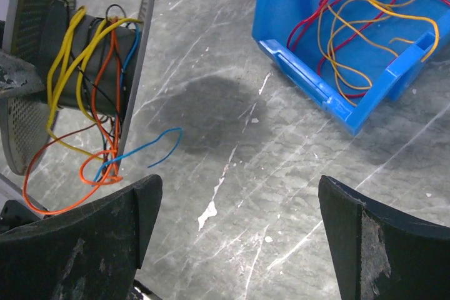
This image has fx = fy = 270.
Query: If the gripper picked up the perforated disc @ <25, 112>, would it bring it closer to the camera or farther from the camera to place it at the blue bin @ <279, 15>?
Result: farther
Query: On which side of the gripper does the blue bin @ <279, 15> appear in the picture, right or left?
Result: right
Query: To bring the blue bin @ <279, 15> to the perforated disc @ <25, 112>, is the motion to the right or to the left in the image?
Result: left
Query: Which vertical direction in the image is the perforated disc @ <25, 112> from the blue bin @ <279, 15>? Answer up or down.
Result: down
